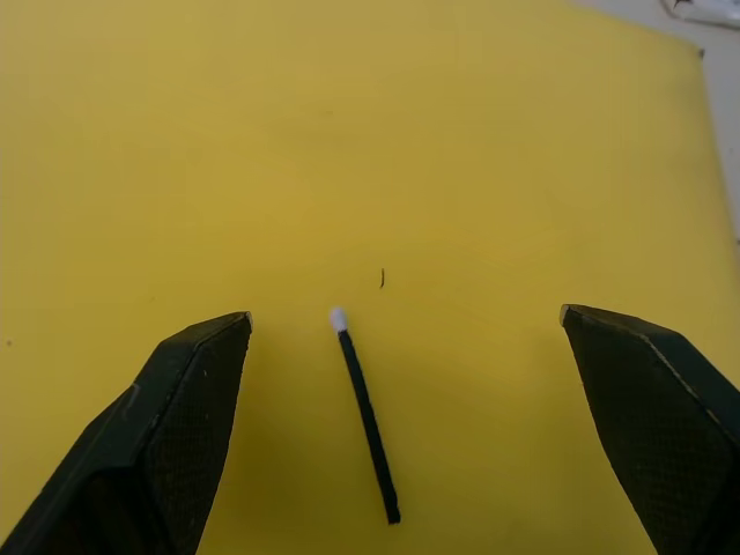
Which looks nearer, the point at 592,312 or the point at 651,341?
the point at 651,341

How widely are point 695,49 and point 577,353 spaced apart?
0.976ft

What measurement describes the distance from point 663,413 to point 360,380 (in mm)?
67

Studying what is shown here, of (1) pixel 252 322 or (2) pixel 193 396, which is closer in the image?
(2) pixel 193 396

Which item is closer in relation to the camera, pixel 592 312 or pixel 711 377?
pixel 711 377

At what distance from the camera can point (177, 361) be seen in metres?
0.070

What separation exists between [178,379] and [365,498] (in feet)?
0.174

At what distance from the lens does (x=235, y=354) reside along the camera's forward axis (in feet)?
0.292

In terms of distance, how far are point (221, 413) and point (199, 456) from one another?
0.034ft

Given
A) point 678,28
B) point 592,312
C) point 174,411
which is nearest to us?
point 174,411

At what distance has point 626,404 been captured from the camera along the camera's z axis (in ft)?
0.256

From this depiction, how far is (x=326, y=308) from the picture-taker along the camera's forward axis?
125 millimetres

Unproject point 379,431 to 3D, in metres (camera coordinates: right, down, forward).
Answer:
(0.003, 0.038, 0.108)

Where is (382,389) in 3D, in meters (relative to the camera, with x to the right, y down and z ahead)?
(0.004, 0.030, 0.115)

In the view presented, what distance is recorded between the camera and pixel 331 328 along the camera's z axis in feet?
0.400

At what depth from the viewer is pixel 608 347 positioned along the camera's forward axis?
0.084 metres

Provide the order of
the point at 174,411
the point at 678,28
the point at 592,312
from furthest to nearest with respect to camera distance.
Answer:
the point at 678,28, the point at 592,312, the point at 174,411

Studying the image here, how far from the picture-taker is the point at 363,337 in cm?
12.2

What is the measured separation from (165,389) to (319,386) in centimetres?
5.1

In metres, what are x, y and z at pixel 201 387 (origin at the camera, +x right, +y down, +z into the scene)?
(-0.027, 0.019, 0.072)

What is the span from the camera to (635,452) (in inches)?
2.96

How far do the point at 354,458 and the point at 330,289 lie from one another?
0.153 ft

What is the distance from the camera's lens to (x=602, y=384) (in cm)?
8.6
